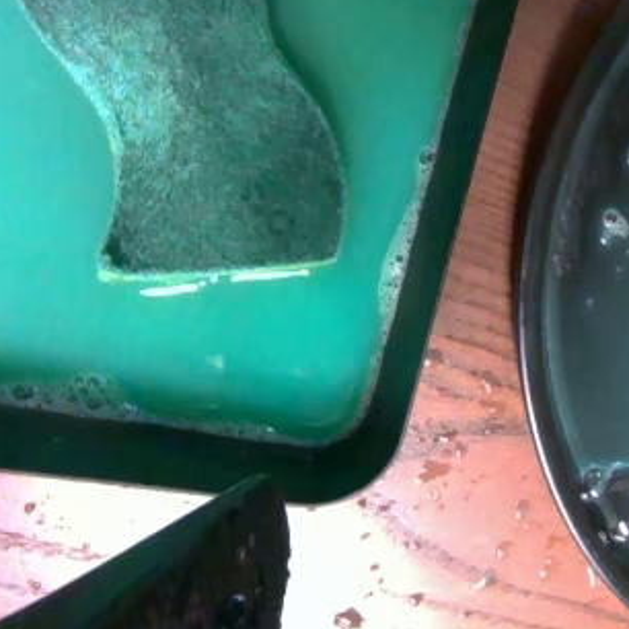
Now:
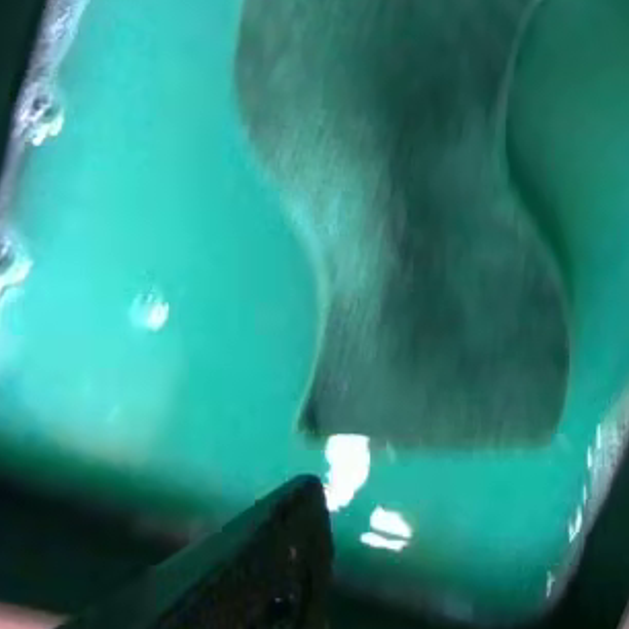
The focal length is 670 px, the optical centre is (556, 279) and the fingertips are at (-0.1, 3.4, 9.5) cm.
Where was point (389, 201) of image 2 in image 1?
[166, 55]
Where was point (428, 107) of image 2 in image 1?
out of view
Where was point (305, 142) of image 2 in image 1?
[81, 6]
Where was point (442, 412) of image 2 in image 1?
[234, 232]
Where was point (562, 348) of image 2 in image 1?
[335, 180]
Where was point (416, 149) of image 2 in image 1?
[186, 9]
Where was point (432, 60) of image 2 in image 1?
out of view
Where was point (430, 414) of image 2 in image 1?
[223, 235]
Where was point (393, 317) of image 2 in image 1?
[181, 157]
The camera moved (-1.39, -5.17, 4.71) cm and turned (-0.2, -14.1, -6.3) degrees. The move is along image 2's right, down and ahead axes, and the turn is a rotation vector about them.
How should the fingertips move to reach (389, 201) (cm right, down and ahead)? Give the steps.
Match in image 1: (166, 55)
Lens distortion: small
Corrected for the turn = (166, 55) rotated by (0.2, 14.1, 6.3) degrees = (385, 45)
Shift in y = 45 - 201 = -156 px
Pixels from centre = 45 - 279 = -234 px
Depth = (focal length · move down - pixels from centre · move ahead) / shift = (670 · (-5.17) - (-234) · 4.71) / (-156) = (-3463.9 - (-1102.14)) / (-156) = -2361.76 / (-156) = 15.1 cm
Right of the camera = (x - centre x) · depth / focal length = (389 - 556) · 15.1 / 670 = -3.8 cm
Down from the camera = (y - centre y) · depth / focal length = (201 - 279) · 15.1 / 670 = -1.8 cm
From the fingertips = (right, down, depth) - fingertips = (-3.8, -1.8, 15.1) - (-0.1, 3.4, 9.5) = (-3.7, -5.2, 5.6) cm
Between the fingers? no
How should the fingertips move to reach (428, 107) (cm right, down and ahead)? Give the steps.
Match in image 1: out of view, so can't triangulate
Estimated depth ≈ 14.8 cm
Right of the camera = (x - centre x) · depth / focal length = (428 - 556) · 14.8 / 670 = -2.8 cm
Down from the camera = (y - centre y) · depth / focal length = (107 - 279) · 14.8 / 670 = -3.8 cm
From the fingertips = (right, down, depth) - fingertips = (-2.8, -3.8, 14.8) - (-0.1, 3.4, 9.5) = (-2.7, -7.2, 5.3) cm
Between the fingers? no
